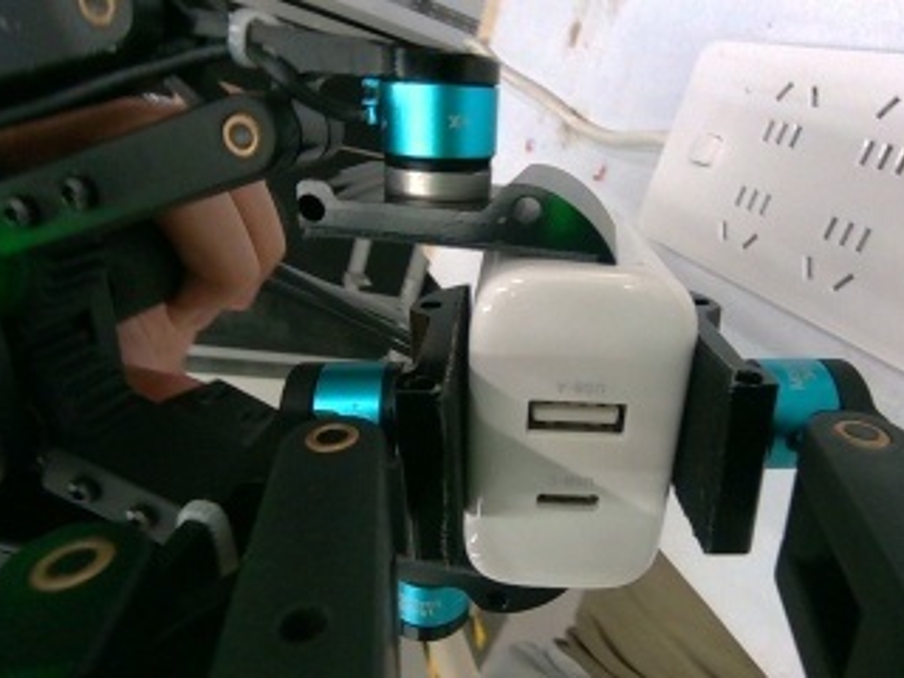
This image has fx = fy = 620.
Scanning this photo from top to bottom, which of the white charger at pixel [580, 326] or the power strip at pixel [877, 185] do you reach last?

The white charger

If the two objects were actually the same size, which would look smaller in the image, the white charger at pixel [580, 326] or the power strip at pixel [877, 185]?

The power strip

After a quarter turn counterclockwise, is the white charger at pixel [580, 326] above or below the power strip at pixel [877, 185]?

Below

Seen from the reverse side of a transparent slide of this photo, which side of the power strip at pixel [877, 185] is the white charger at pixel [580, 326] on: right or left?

Right

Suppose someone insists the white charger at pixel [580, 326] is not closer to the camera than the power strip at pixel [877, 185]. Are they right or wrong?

Wrong

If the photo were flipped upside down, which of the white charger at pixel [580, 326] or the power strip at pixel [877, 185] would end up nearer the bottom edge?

The power strip

